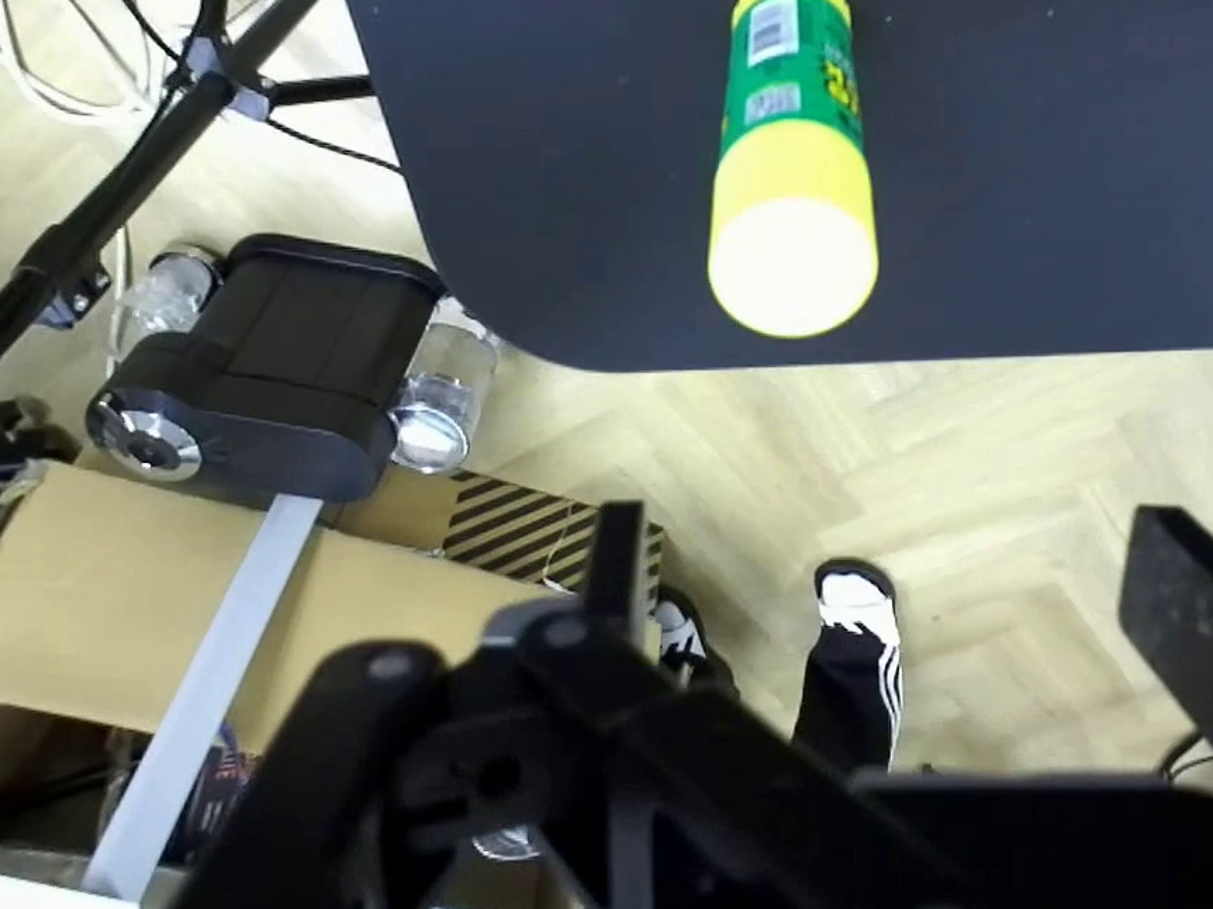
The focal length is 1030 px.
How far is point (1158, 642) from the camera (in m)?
0.15
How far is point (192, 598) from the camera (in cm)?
112.4
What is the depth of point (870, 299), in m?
0.33
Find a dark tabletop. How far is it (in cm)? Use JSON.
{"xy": [1133, 176], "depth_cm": 29.3}
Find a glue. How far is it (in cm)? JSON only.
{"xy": [790, 134], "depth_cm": 19.9}
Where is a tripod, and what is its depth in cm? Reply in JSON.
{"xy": [9, 317], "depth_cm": 47.0}
